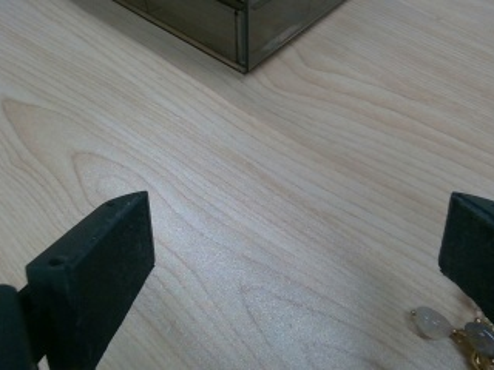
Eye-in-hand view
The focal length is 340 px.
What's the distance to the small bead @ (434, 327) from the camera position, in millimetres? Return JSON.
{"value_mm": 112}
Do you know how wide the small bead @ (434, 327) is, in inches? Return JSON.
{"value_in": 0.5}
